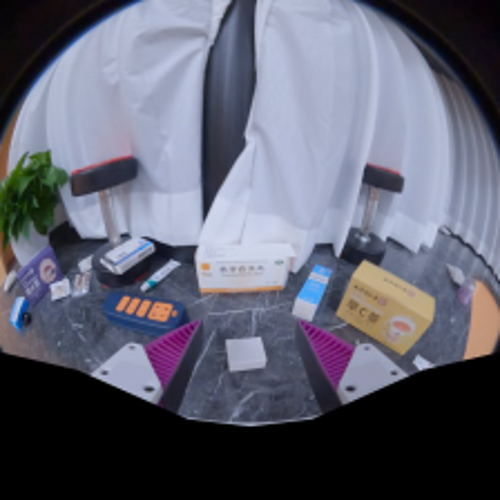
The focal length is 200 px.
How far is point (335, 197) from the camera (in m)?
0.437
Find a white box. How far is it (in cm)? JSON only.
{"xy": [266, 266], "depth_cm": 35.9}
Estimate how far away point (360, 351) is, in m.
0.090
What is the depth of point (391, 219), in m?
0.506
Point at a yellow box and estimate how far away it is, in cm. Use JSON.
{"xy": [389, 309], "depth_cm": 23.6}
